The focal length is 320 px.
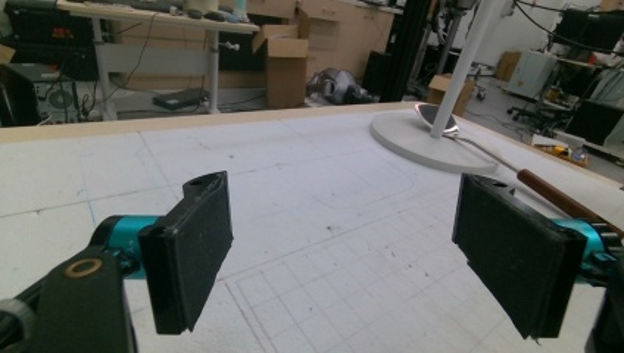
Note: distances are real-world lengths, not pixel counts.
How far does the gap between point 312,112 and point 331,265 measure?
36.2cm

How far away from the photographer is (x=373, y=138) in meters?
0.50

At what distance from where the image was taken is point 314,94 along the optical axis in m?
2.70

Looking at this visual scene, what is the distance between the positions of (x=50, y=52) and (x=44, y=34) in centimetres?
10.5

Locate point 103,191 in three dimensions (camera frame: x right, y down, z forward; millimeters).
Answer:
(-184, 14, 280)

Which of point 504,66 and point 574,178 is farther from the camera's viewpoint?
point 504,66

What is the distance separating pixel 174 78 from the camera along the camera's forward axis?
235.5 centimetres

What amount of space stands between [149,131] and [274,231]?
0.23 m

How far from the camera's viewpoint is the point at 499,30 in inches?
177.09

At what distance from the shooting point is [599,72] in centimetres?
302.2

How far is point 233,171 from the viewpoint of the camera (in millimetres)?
346

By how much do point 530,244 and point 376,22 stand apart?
141.91 inches

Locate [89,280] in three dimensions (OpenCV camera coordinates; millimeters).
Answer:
(-39, 18, 56)

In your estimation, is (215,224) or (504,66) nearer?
(215,224)

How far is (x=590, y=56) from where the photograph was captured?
3.09 metres

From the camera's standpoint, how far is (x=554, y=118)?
3.24 meters

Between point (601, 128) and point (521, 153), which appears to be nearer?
point (521, 153)

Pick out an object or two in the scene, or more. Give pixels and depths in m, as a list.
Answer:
- spoon (543, 191): 0.396 m
